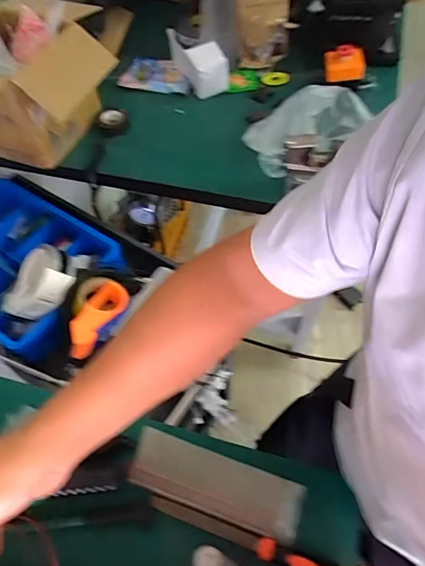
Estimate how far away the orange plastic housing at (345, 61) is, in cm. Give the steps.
Edge pixels: (324, 64), (366, 64)
Real size ≈ 9.8 cm
Size in pixels = 366 − 324 = 42 px
Focal length ≈ 420 px
Distance from the camera = focal length × real size ÷ size in pixels = 420 × 9.8 ÷ 42 = 98.0 cm
